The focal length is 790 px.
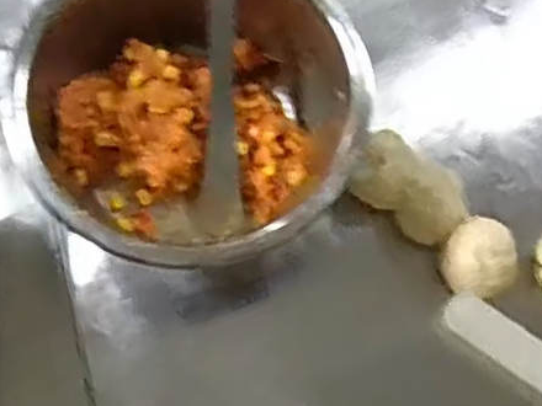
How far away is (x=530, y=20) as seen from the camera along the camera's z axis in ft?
1.938

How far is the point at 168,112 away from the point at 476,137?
0.216 metres

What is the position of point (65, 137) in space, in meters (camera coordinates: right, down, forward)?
(-0.130, -0.042, 0.492)

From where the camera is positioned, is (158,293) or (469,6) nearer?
(158,293)

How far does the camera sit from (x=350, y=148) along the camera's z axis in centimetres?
45.5

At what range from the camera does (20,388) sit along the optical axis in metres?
0.507

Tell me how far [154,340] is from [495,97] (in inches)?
11.54

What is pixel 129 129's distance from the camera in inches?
19.78

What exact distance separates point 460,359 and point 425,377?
0.96 inches

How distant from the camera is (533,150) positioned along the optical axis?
0.562 m

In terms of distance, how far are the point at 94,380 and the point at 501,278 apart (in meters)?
0.264

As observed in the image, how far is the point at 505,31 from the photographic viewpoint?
58.9 cm

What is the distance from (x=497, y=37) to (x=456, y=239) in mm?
169

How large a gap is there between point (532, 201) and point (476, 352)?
11.1 cm

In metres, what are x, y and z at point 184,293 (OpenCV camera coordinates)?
(-0.056, 0.058, 0.509)

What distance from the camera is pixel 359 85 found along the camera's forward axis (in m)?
0.475

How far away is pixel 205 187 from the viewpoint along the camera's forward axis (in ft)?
1.728

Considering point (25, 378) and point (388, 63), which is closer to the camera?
point (25, 378)

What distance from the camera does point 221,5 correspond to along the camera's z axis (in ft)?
1.627

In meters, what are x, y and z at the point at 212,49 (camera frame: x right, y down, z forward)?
(-0.038, -0.099, 0.505)

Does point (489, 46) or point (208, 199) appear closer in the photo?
point (208, 199)
